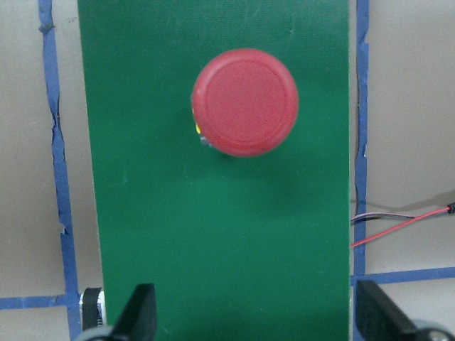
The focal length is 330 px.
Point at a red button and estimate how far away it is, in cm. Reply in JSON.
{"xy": [245, 96], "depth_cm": 14.8}
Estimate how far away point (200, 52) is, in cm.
18.3
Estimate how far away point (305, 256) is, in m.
0.201
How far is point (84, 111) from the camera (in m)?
0.253
